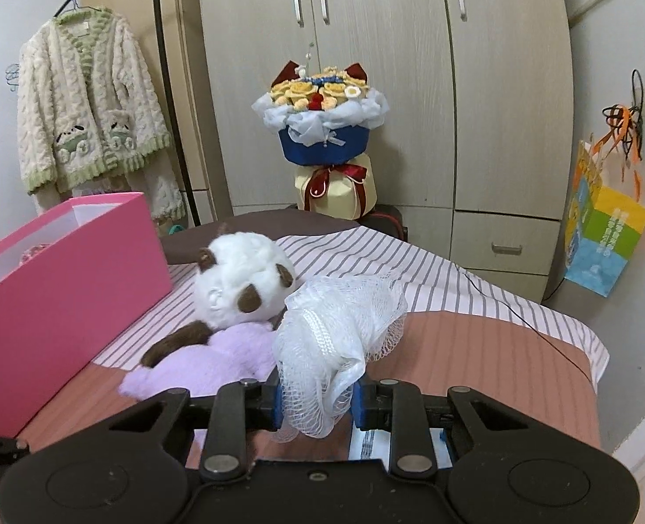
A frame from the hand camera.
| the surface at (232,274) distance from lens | 219 mm. |
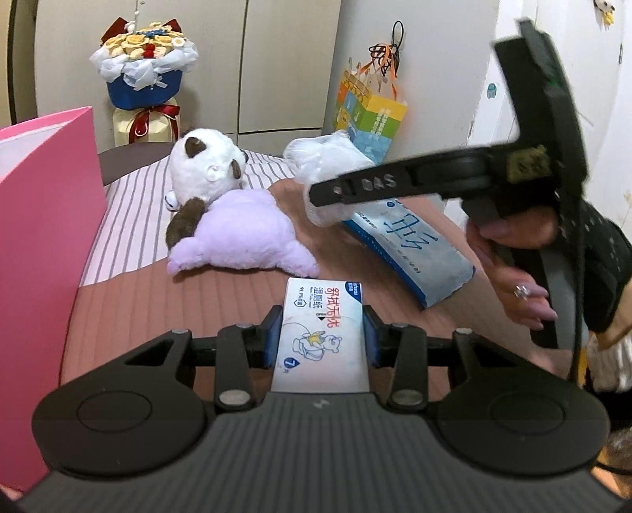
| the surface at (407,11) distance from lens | 608 mm. |
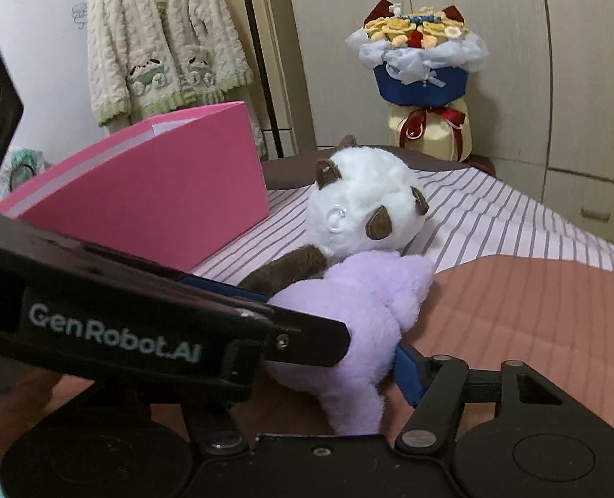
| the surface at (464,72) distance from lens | 529 mm. |
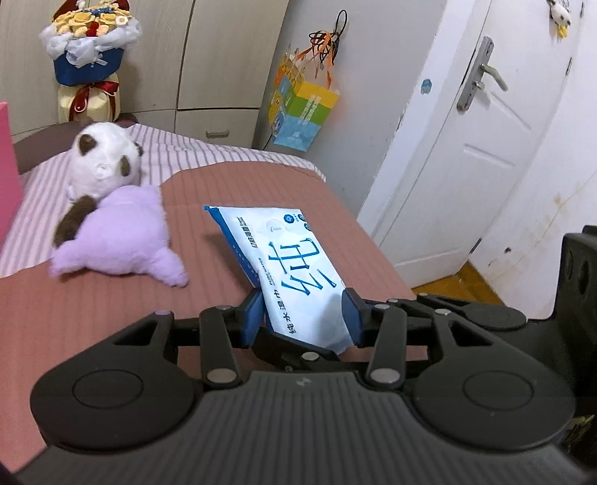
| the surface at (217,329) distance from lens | 85 mm. |
